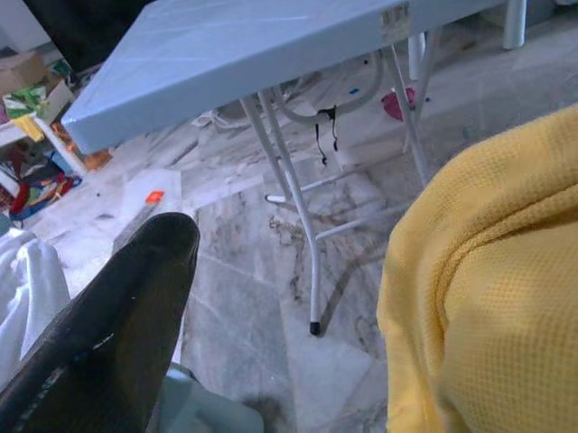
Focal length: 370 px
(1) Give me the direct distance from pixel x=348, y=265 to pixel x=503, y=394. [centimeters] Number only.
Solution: 94.5
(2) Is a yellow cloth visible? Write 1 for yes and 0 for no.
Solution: 1
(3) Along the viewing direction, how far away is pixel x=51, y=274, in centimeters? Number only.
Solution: 45.8
